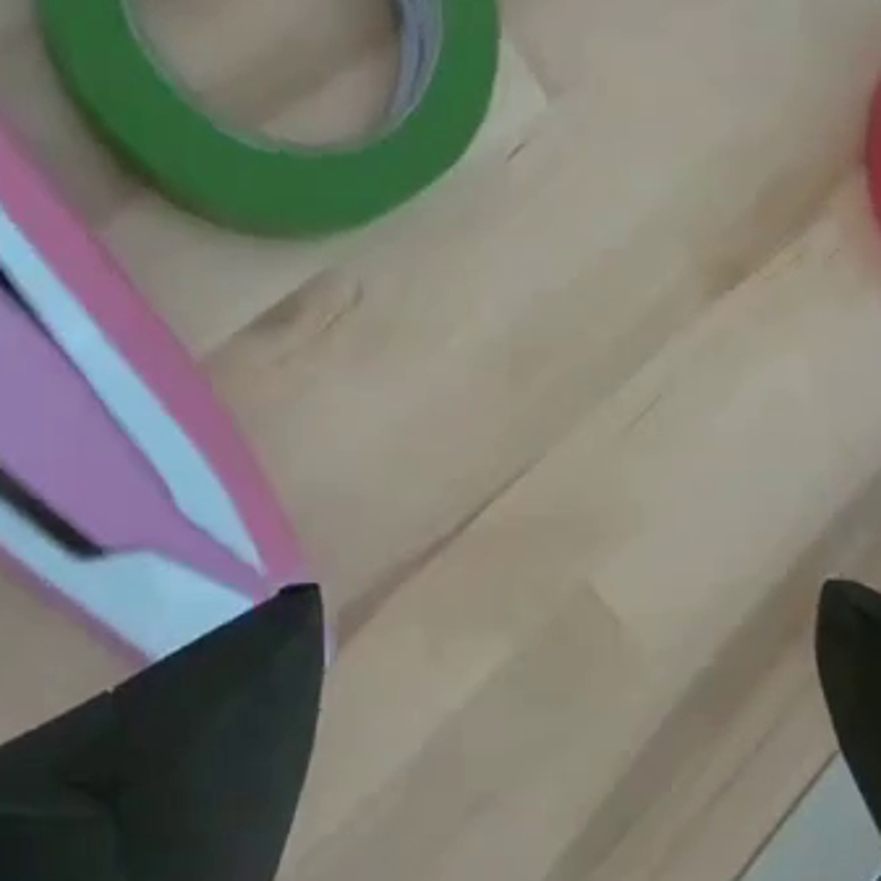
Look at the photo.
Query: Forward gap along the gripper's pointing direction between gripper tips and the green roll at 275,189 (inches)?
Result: 5.5 inches ahead.
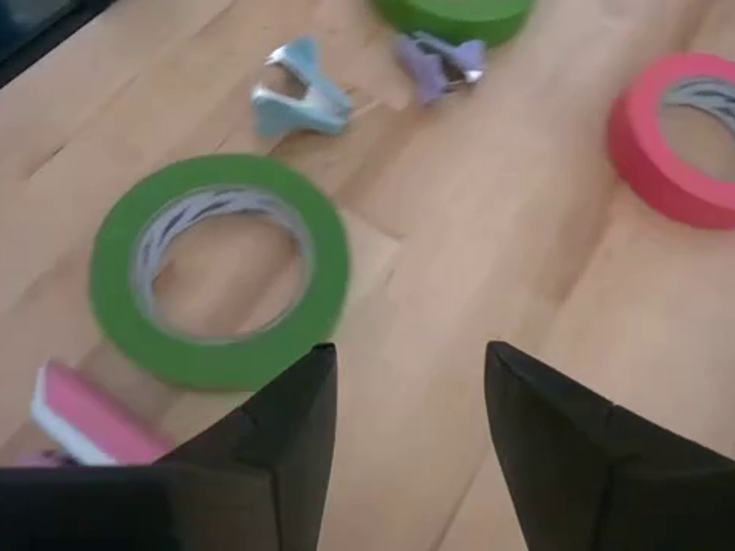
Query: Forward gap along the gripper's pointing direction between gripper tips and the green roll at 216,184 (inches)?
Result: 6.0 inches ahead.
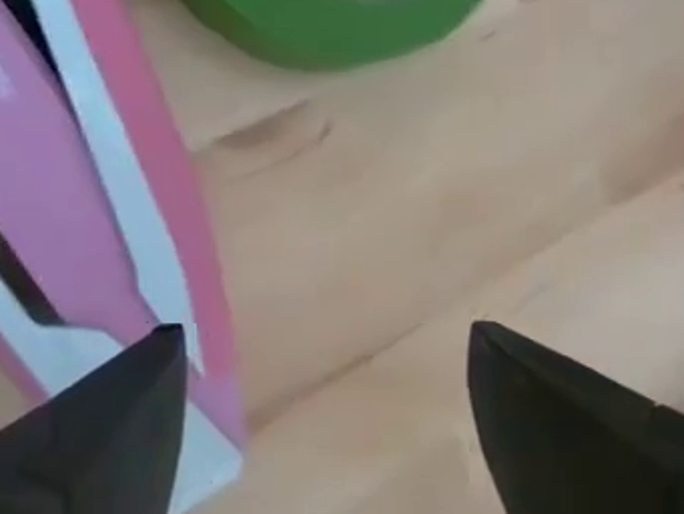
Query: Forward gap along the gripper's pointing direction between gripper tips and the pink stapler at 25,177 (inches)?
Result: 2.0 inches ahead.
